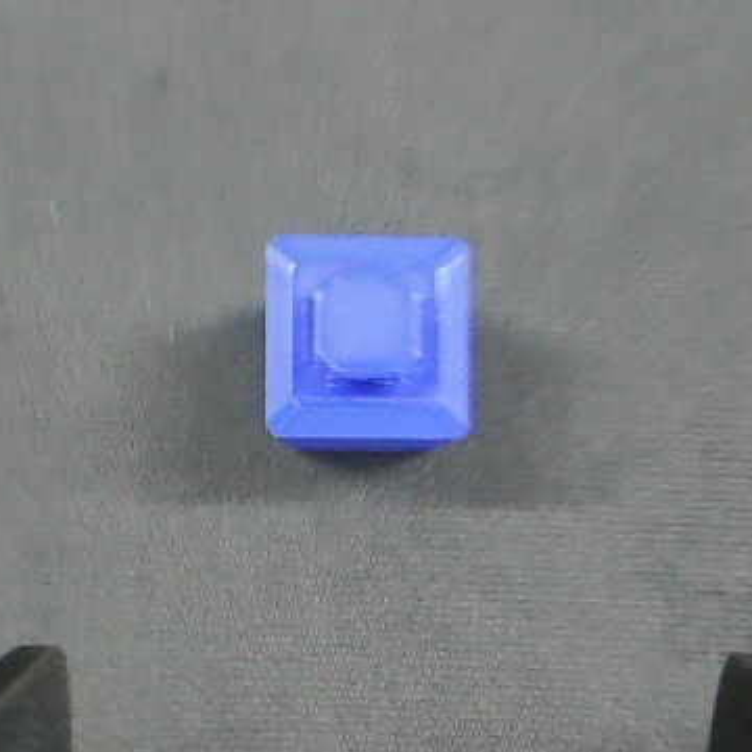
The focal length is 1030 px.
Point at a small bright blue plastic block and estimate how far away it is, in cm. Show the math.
Location: (366, 312)
Edge pixels: (268, 343), (471, 343)
Size in the image = 471 - 268 = 203 px
Real size ~ 4.6 cm
Distance = focal length * real size / size in the image = 1030 * 4.6 / 203 = 23.3 cm
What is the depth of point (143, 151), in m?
0.31
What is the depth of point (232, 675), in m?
0.30
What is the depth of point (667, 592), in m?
0.30
